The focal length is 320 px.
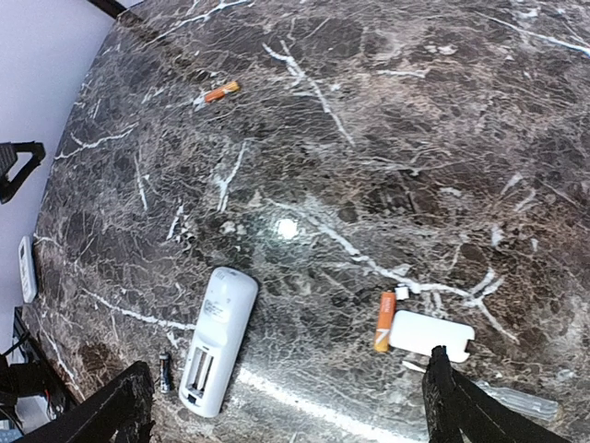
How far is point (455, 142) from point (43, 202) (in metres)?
0.672

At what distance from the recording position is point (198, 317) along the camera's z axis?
0.931 ft

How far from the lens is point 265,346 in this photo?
0.819 ft

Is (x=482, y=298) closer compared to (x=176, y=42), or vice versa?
(x=482, y=298)

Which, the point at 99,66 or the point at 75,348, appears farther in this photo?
the point at 99,66

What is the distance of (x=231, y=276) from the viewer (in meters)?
0.257

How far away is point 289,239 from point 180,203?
0.439 feet

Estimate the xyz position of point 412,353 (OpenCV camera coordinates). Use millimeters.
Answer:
(90, 94, 201)

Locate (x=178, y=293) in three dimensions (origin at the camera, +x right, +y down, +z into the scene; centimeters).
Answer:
(-10.9, 7.1, 30.0)

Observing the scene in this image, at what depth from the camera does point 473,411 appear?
62 mm

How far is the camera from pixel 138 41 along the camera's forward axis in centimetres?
44.5

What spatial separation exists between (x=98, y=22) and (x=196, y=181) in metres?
0.584

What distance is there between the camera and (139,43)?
440 mm

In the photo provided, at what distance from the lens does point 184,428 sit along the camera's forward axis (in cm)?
27.0

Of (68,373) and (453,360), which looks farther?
(68,373)

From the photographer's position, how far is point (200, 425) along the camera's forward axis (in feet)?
0.860

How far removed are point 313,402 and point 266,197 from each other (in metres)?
0.177
